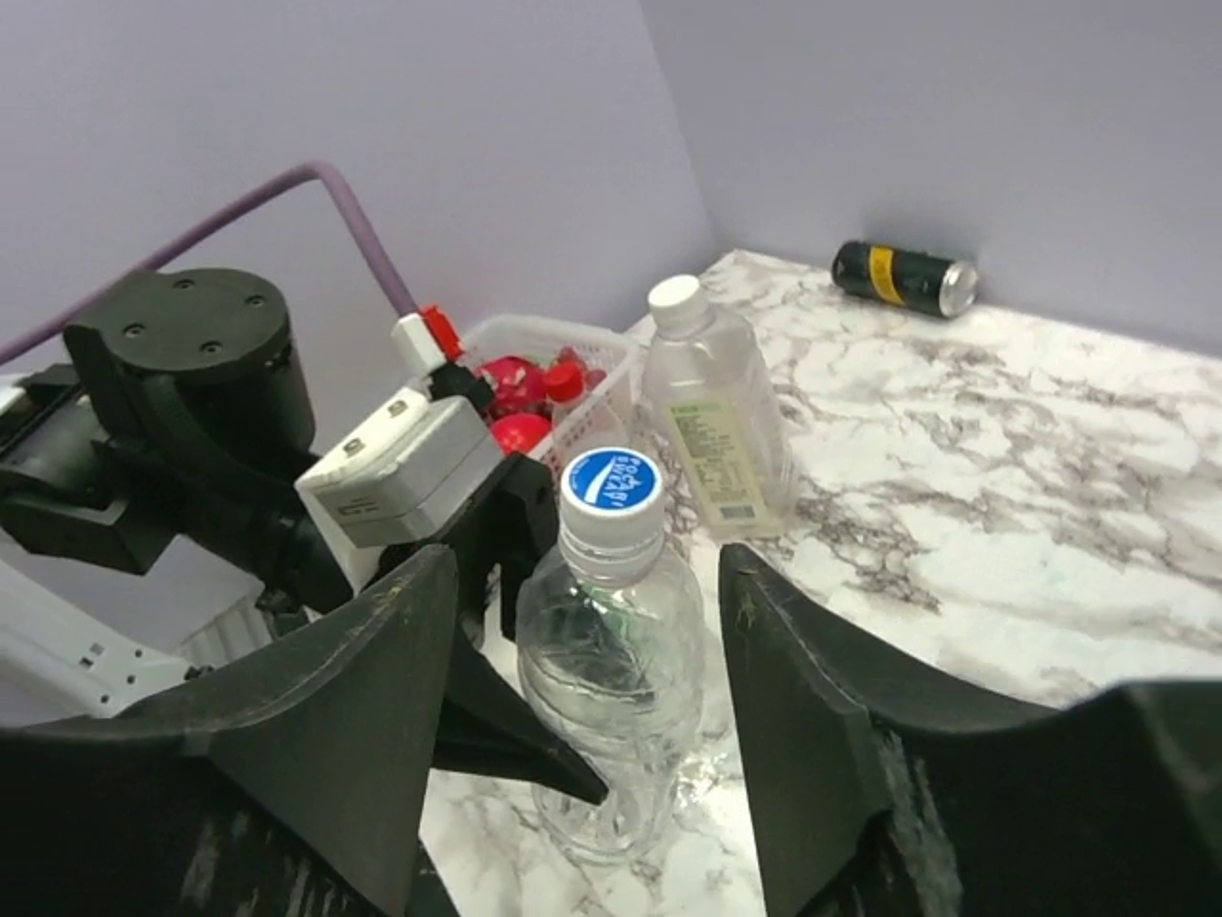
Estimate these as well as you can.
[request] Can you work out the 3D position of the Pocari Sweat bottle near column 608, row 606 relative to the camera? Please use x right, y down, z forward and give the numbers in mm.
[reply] (-2, 43, 224)
